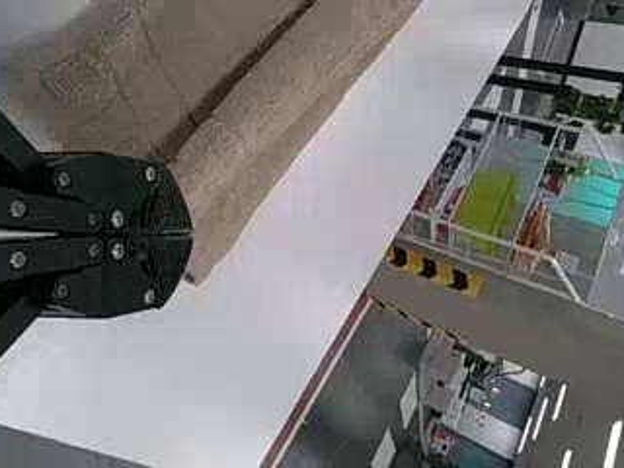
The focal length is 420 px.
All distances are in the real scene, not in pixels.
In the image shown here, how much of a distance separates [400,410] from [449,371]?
3.296 ft

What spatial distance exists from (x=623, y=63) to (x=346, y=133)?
39.030 ft

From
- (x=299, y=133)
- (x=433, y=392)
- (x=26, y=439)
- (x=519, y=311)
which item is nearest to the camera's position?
(x=299, y=133)

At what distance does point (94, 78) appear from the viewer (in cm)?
21.5

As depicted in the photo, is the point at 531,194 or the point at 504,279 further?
the point at 504,279

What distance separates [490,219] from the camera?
5.733 ft

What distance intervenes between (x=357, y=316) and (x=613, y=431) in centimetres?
464.3

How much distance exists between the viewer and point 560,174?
75.05 inches

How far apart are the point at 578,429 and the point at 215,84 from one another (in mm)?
9147

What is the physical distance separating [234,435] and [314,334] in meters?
0.153

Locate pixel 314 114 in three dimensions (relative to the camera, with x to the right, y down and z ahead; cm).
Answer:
(0.3, -10.3, 36.2)

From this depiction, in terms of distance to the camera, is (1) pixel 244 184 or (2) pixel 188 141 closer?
(2) pixel 188 141

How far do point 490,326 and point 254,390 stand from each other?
239.9 cm

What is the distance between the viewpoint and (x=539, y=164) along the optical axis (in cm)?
202.8

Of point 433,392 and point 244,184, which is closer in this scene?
point 244,184

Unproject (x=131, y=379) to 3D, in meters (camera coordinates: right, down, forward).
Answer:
(-0.127, 0.103, 0.305)

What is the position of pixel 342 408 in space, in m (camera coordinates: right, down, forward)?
(0.272, 1.564, 3.781)

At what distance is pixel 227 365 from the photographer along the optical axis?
400 millimetres

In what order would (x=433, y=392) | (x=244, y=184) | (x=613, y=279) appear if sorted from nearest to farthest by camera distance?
(x=244, y=184) → (x=613, y=279) → (x=433, y=392)

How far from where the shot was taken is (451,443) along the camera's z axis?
41.840 ft

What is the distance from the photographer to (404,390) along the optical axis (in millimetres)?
6218

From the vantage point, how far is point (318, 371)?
2.946 metres

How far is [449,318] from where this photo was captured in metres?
2.758
